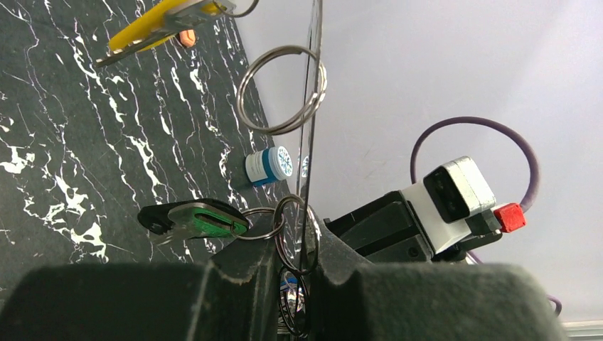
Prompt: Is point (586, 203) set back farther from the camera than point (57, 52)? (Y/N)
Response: Y.

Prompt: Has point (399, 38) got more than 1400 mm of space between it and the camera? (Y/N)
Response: N.

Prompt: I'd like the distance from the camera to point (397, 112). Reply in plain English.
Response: Point (397, 112) lies at roughly 685 mm from the camera.

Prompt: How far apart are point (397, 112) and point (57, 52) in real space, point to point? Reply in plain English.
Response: The 3D distance between point (397, 112) and point (57, 52) comes to 603 mm.

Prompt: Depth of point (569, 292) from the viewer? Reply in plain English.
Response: The z-distance from the camera to point (569, 292) is 654 mm.

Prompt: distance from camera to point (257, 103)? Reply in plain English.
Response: The distance between the lens and point (257, 103) is 704 mm.

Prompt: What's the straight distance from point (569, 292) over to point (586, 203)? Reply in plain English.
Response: A string stretched from point (569, 292) to point (586, 203) would measure 200 mm.

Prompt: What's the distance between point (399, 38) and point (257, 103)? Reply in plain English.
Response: The Euclidean distance from point (399, 38) to point (257, 103) measures 340 mm.

